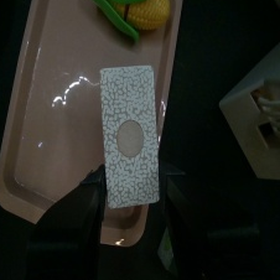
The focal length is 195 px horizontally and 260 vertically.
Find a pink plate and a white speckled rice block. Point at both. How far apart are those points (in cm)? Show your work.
Pink plate: pixel (51, 142), depth ≈ 20.9 cm
White speckled rice block: pixel (128, 134), depth ≈ 12.6 cm
Difference in the image plane ≈ 7.9 cm
Depth difference = 20.9 - 12.6 = 8.3 cm
Total distance = √(difference in the image plane² + depth difference²) = √(7.9² + 8.3²) = 11.5 cm
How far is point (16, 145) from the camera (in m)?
0.204
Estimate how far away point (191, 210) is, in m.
0.085
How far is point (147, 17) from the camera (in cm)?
20.4
